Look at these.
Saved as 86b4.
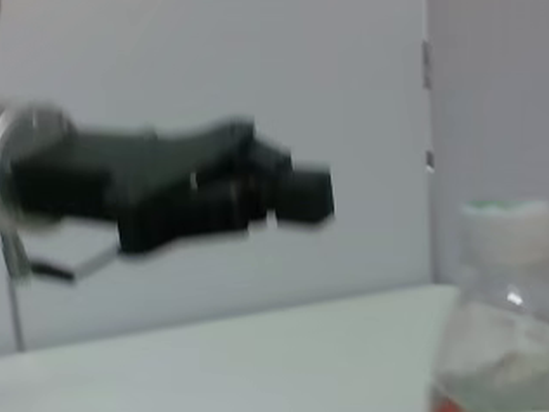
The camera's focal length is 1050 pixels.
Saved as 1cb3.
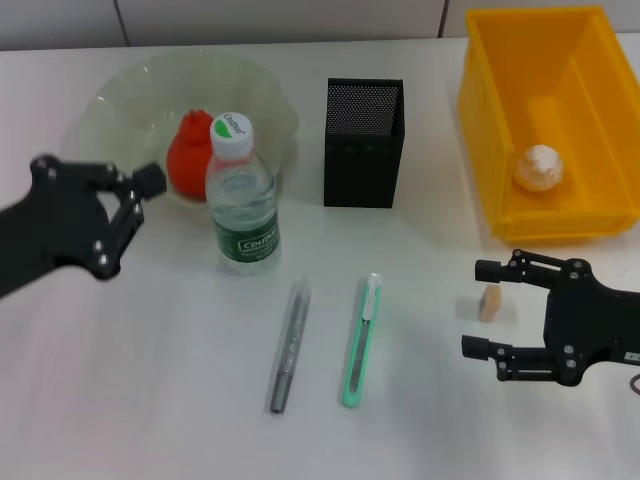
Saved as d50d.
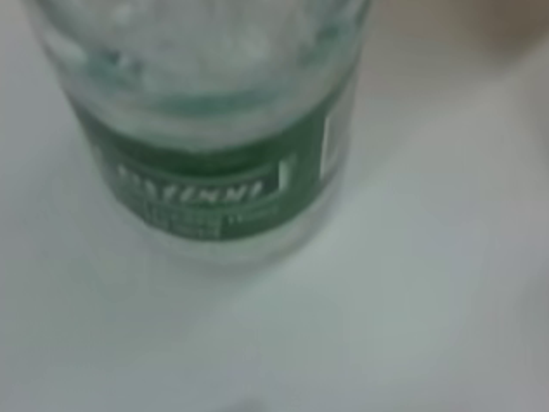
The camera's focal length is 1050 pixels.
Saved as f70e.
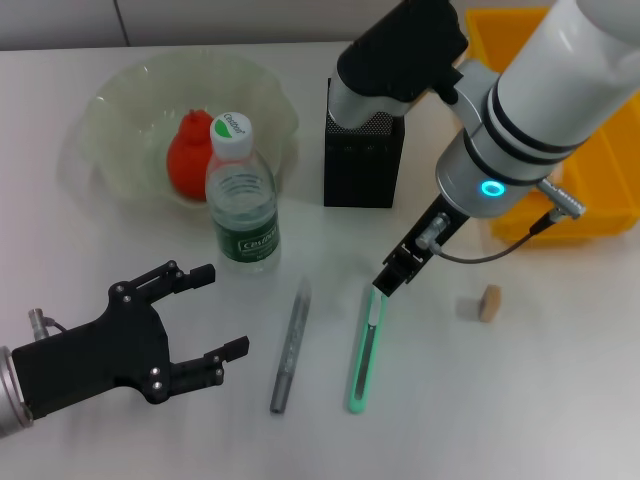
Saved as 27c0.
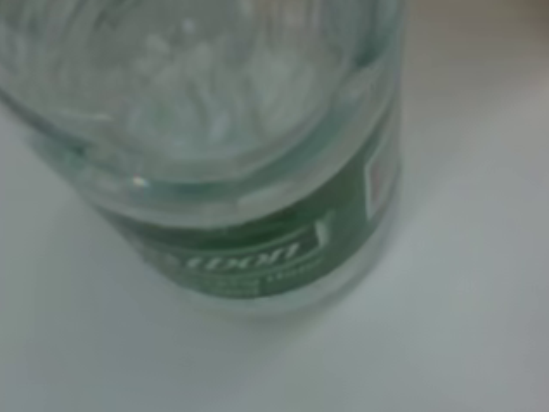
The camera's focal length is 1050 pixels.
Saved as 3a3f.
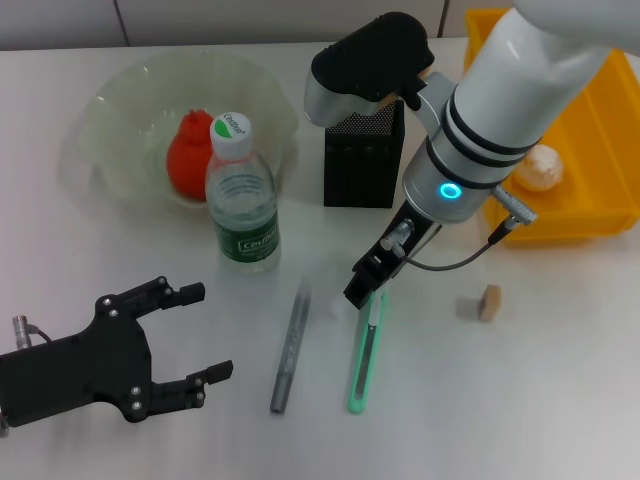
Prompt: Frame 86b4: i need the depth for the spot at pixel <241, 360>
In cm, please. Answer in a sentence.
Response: As far as I can tell, the spot at pixel <241, 360> is 80.2 cm from the camera.

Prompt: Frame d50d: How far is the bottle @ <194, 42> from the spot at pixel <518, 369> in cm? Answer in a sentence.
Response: The segment joining the bottle @ <194, 42> and the spot at pixel <518, 369> has a length of 13.2 cm.

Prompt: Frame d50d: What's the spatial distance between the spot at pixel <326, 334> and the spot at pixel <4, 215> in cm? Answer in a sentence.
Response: The vector from the spot at pixel <326, 334> to the spot at pixel <4, 215> has a length of 8.7 cm.

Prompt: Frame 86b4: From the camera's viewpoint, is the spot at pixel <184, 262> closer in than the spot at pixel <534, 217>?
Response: no

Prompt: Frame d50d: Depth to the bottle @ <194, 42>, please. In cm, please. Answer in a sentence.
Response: The depth of the bottle @ <194, 42> is 15.8 cm.

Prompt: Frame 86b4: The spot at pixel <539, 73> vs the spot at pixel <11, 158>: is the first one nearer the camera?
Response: no

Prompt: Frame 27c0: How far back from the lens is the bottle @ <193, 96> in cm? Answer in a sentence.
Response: Measured from the camera, the bottle @ <193, 96> is 12.7 cm away.

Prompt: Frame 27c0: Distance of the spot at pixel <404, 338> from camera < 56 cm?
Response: yes

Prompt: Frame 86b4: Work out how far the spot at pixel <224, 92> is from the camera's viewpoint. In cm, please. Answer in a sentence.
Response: The spot at pixel <224, 92> sits 90.7 cm from the camera.

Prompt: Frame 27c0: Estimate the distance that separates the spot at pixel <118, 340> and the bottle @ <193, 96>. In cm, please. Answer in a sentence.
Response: distance from the spot at pixel <118, 340> to the bottle @ <193, 96> is roughly 11.8 cm

